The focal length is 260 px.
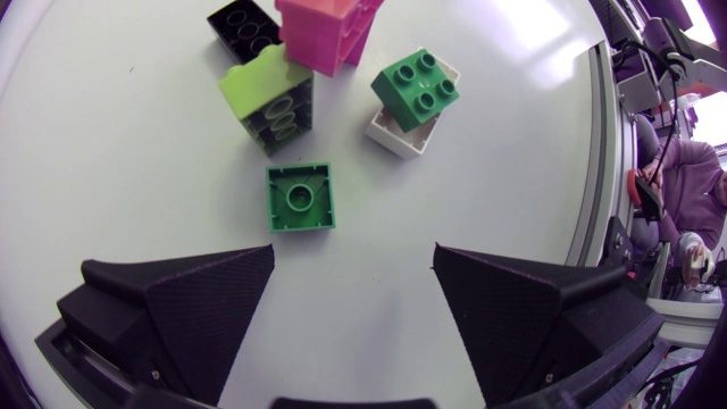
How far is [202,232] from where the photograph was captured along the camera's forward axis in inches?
5.14

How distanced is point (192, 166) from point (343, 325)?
130 mm

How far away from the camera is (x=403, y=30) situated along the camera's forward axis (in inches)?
6.43

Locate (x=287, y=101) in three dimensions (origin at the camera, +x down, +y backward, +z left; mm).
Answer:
(-31, -91, 24)

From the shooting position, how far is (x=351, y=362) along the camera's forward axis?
0.135 meters

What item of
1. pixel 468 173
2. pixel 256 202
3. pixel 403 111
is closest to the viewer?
pixel 403 111

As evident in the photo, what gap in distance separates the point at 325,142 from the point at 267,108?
6.3cm

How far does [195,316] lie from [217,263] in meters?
0.018

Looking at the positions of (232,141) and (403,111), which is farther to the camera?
(232,141)

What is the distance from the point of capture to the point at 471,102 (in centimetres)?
16.5

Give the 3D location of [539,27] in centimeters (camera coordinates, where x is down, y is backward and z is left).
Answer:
(-18.2, -19.7, -21.8)

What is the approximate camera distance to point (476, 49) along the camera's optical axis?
17.3 centimetres

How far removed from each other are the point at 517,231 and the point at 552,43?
0.762 feet

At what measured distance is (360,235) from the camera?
144 millimetres

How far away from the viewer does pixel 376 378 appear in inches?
5.33

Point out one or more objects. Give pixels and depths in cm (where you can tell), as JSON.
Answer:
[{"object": "white brick", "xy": [397, 130], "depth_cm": 13.7}, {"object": "table", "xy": [125, 170]}, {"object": "pink-red brick", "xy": [324, 27], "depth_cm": 6.0}, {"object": "black brick", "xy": [242, 26], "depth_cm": 12.4}, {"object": "lime brick", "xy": [267, 102], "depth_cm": 8.1}, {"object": "small green brick", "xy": [302, 195], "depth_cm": 12.2}]

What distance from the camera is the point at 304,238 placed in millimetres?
139

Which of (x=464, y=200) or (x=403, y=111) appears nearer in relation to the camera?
(x=403, y=111)
